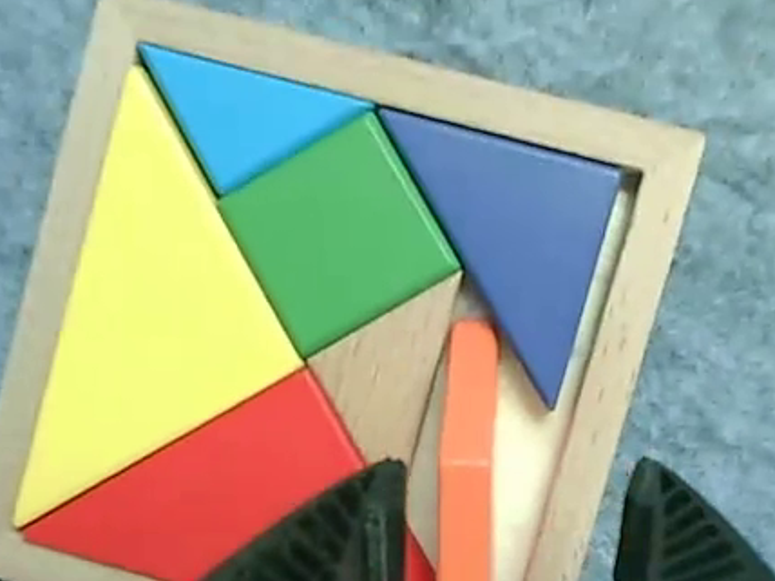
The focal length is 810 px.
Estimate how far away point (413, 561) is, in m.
0.160
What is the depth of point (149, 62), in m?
0.163
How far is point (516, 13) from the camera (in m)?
0.162
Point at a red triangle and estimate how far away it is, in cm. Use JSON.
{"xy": [207, 487], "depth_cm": 16.3}
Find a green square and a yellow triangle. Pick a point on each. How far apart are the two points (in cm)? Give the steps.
Green square: pixel (339, 234), depth ≈ 16.0 cm
Yellow triangle: pixel (151, 315), depth ≈ 16.5 cm
Offset in the image plane ≈ 4.2 cm
Depth offset = 16.5 - 16.0 = 0.5 cm
Total distance = sqrt(offset in the image plane^2 + depth offset^2) = sqrt(4.2^2 + 0.5^2) = 4.2 cm
